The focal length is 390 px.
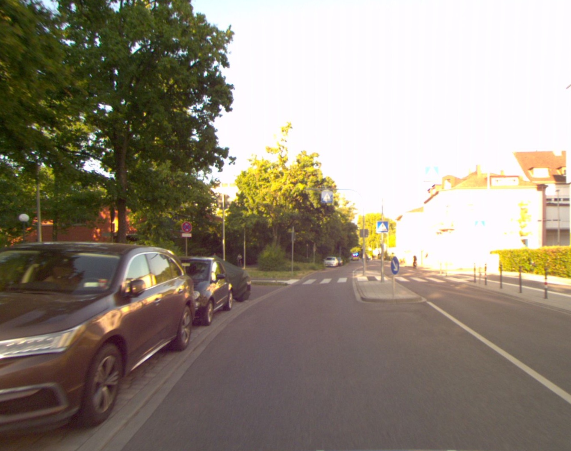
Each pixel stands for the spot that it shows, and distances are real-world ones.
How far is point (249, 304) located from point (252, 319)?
3.06m

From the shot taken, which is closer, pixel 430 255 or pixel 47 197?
pixel 47 197

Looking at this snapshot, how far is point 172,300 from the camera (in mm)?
5814

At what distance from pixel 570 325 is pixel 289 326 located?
6.94 meters

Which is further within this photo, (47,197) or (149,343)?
(47,197)

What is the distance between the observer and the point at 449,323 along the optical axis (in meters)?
8.87

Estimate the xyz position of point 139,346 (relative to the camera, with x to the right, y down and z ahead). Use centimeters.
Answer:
(-165, 139, 452)

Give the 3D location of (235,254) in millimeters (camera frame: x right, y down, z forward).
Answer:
(-6759, 4141, 55612)

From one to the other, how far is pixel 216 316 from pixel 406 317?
16.5 ft

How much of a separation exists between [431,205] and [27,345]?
54850mm

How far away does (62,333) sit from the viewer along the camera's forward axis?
3295mm

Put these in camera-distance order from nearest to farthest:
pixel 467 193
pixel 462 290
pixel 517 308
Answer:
pixel 517 308, pixel 462 290, pixel 467 193

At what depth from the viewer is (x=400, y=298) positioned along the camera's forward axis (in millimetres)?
13748

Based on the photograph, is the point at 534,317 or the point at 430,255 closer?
the point at 534,317

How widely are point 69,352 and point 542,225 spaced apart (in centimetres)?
5100

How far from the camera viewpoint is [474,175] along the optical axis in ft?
162

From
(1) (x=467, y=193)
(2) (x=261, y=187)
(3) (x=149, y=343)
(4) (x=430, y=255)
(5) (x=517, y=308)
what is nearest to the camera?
(3) (x=149, y=343)

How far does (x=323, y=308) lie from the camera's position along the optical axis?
12038 millimetres

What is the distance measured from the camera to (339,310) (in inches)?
460

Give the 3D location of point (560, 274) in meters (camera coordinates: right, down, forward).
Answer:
(16.03, 2.83, 21.10)

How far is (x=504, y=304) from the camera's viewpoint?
12500mm

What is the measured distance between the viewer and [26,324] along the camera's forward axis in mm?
3439

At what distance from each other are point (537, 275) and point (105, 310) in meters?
27.4
